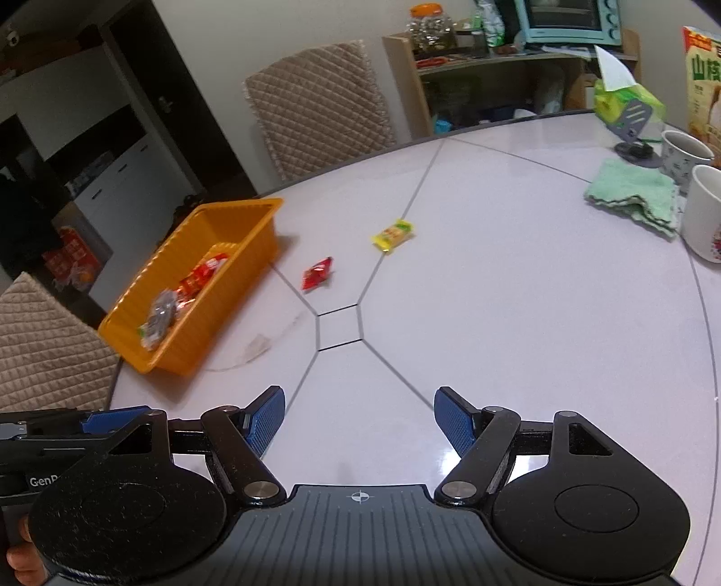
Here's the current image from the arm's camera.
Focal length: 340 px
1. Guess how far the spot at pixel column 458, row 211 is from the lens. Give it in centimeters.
39.1 centimeters
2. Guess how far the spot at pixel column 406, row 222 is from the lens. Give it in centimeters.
38.7 centimeters
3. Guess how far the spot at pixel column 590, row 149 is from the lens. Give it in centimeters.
40.0 centimeters
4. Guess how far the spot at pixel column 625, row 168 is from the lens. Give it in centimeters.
31.6 centimeters
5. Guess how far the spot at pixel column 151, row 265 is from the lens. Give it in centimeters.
44.8 centimeters
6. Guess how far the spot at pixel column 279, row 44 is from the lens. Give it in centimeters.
94.3 centimeters
